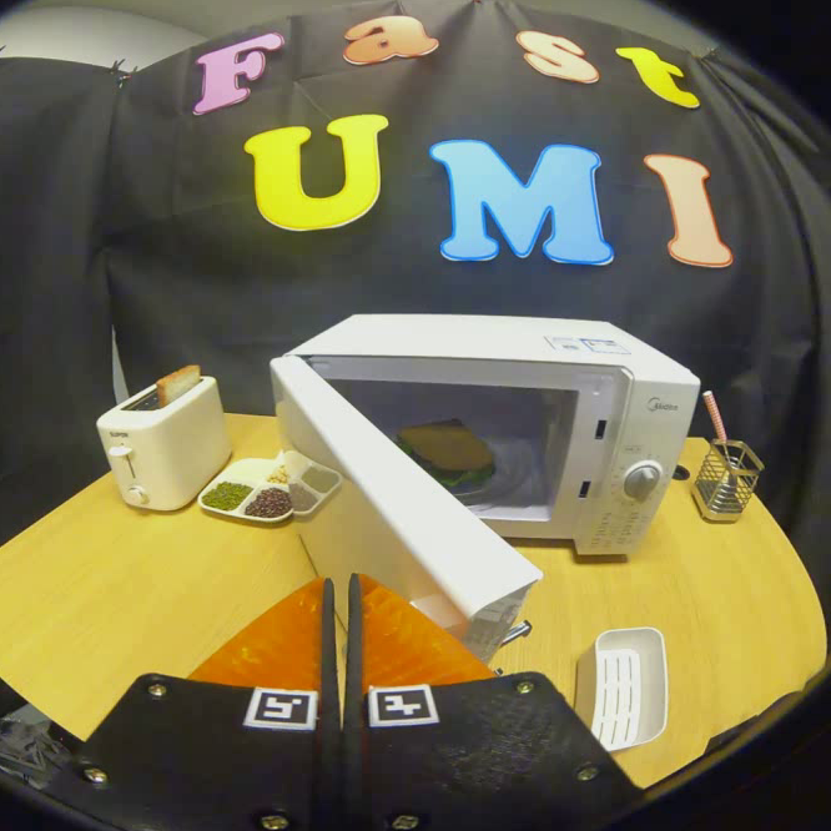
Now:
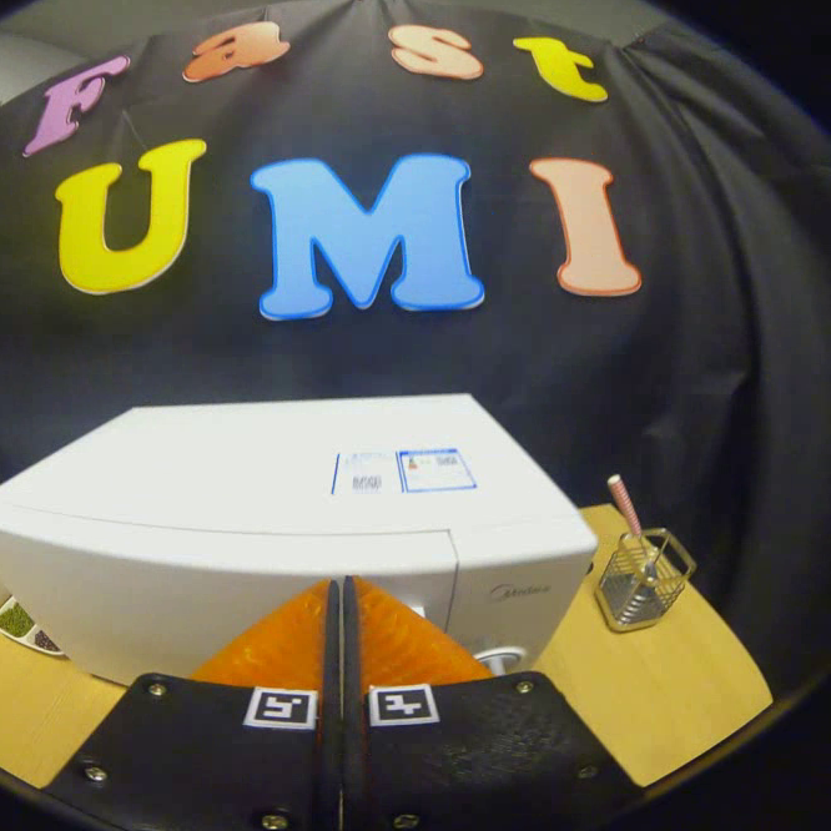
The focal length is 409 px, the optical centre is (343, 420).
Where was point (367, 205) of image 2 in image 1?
[524, 180]
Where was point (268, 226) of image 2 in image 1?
[447, 189]
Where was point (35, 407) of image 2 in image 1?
[221, 325]
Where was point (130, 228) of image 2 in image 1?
[327, 180]
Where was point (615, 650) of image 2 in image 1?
[707, 534]
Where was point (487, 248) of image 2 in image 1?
[613, 221]
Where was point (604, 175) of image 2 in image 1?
[702, 171]
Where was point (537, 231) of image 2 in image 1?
[651, 211]
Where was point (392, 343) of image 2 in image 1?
[542, 287]
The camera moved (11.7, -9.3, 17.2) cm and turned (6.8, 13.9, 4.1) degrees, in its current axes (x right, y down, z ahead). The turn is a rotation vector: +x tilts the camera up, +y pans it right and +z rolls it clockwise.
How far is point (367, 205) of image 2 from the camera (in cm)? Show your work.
Match in image 1: (524, 180)
Lens distortion: too large to triangulate
Depth by eye ≈ 55.1 cm
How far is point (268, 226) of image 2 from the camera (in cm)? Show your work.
Match in image 1: (447, 189)
Lens distortion: too large to triangulate
Depth by eye ≈ 57.0 cm
